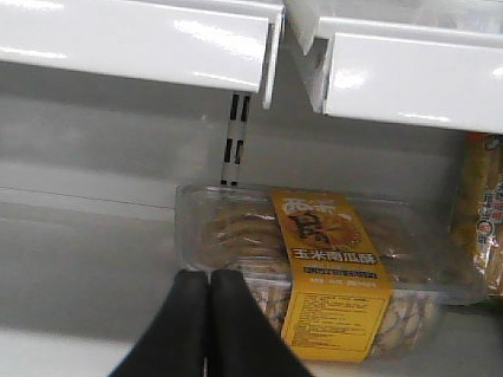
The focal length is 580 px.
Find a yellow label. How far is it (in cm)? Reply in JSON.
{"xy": [341, 283], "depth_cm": 42.4}
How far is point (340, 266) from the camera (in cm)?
43.9
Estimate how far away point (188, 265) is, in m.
0.436
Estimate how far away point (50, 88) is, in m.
0.608
